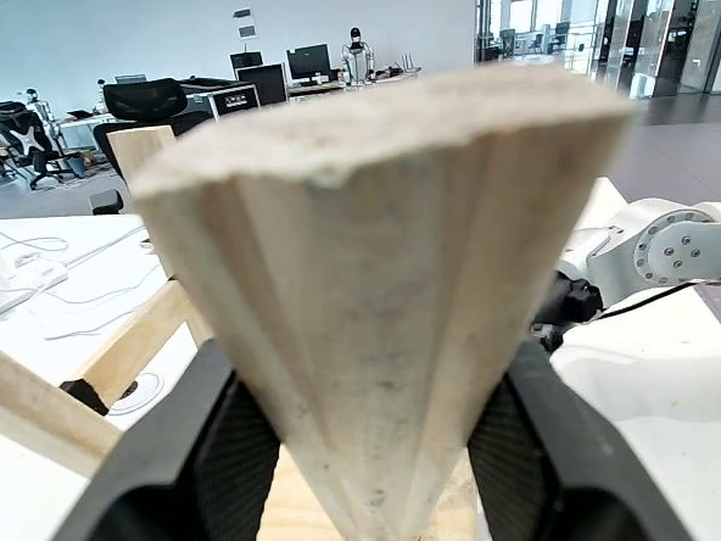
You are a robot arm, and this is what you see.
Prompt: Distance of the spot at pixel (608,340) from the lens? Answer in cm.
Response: Roughly 34.0 cm.

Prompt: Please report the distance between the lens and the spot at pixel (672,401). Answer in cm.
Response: The spot at pixel (672,401) sits about 27.5 cm away.

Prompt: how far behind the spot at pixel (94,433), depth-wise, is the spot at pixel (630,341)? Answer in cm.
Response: It's 17.9 cm farther away.

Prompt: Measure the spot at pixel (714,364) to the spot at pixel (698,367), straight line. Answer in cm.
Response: Looks like 1.3 cm.

